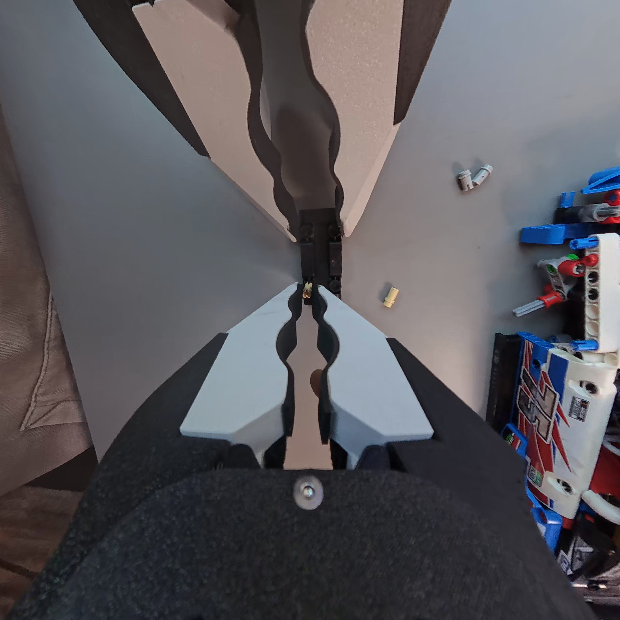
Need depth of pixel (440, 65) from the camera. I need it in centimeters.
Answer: 12.7 cm
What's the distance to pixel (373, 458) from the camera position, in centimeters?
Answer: 5.8 cm
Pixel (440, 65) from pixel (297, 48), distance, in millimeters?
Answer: 71 mm
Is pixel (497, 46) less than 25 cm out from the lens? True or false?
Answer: true
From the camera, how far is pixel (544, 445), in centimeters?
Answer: 14.9 cm
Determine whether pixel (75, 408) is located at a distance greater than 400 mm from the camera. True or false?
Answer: false
